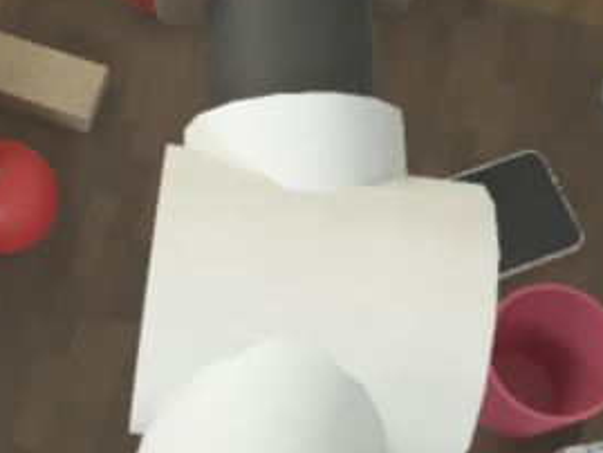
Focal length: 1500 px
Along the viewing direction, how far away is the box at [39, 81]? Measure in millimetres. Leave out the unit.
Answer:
918
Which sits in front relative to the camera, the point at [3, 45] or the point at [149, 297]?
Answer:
point at [149, 297]
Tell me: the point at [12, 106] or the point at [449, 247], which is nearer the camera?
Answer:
point at [449, 247]
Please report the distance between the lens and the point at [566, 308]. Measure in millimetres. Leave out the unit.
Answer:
853
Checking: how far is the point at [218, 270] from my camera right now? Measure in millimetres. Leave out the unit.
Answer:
499
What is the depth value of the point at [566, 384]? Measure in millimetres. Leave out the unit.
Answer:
892
